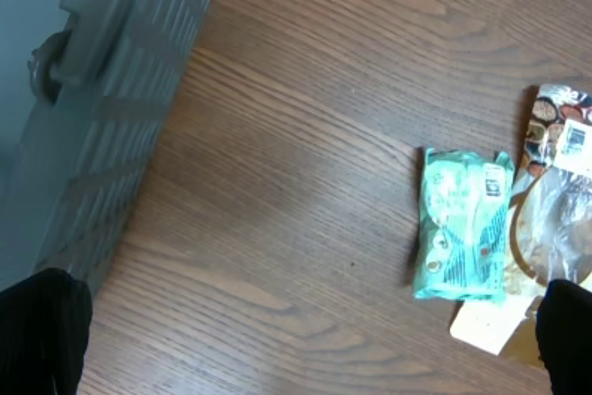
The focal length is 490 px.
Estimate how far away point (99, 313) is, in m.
0.399
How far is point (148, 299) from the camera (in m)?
0.401
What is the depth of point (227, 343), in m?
0.403
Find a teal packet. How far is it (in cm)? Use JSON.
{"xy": [467, 180], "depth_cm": 38.9}
